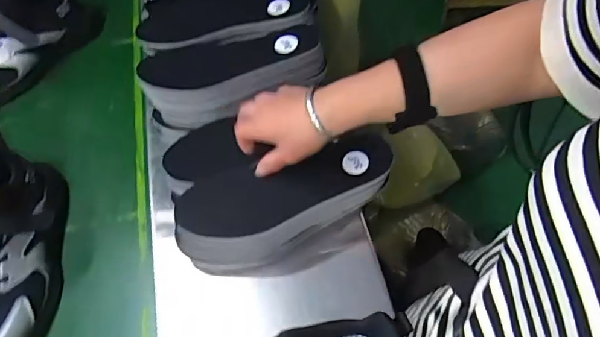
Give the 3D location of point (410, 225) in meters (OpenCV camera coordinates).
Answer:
(0.261, 0.134, 1.101)

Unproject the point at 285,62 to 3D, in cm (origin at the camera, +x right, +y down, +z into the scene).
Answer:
(-1.7, -12.2, 54.3)

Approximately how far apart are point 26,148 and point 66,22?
23.7 centimetres

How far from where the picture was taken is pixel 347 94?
0.411 metres

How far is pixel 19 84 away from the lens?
67.0 centimetres

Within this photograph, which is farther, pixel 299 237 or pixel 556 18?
pixel 299 237

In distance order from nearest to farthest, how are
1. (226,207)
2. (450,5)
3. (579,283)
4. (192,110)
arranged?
1. (579,283)
2. (226,207)
3. (192,110)
4. (450,5)

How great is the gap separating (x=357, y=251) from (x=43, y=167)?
0.390 meters

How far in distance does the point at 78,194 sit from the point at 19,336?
0.176 meters

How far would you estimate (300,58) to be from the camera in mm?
543

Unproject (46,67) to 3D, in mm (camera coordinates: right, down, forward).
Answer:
(-375, -150, 695)

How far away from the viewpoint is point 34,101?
61.2 centimetres

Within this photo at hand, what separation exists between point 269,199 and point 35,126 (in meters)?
0.333

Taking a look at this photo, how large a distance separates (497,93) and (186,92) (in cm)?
32.2

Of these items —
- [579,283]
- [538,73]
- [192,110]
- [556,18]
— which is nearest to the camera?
[579,283]

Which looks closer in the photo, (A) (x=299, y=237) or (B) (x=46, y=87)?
(A) (x=299, y=237)

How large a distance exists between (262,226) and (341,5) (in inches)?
33.55

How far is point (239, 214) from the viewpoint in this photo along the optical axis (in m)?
0.476

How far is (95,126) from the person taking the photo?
2.047ft

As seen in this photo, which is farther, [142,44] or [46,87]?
[46,87]

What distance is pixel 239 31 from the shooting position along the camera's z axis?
57.1cm

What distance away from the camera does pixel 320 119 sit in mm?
415

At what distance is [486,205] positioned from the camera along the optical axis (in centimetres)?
133.9
